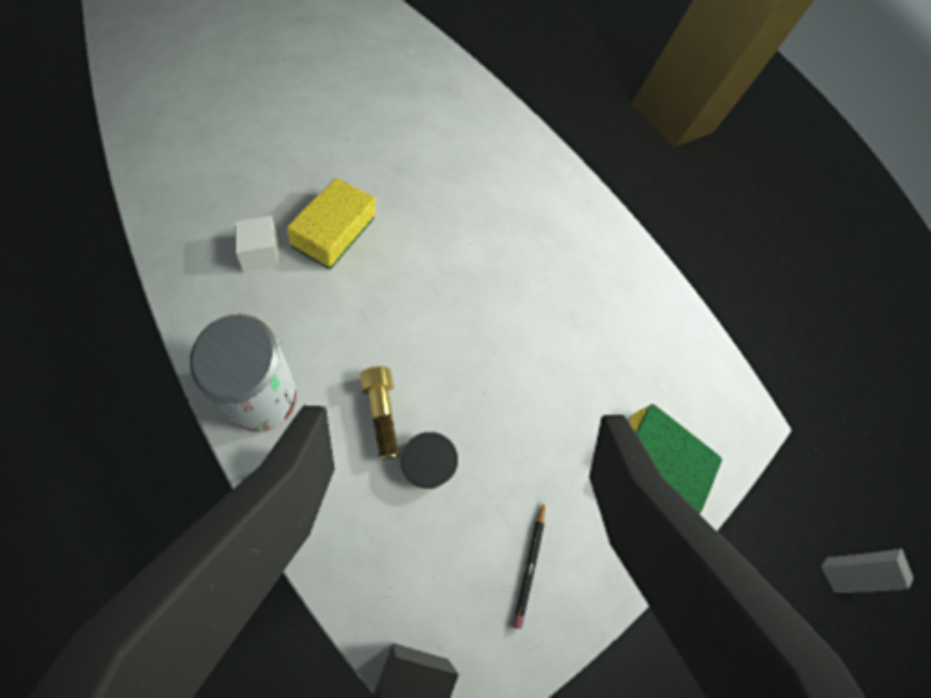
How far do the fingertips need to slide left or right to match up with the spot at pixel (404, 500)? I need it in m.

0.06 metres left.

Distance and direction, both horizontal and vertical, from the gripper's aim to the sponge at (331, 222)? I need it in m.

0.15 metres left; 0.01 metres up.

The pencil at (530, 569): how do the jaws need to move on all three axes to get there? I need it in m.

0.06 metres right; 0.28 metres down; 0.18 metres forward.

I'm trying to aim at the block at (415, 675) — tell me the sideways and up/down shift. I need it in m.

0.04 metres left; 0.29 metres down.

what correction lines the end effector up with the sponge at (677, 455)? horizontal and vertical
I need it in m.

0.22 metres right; 0.20 metres down.

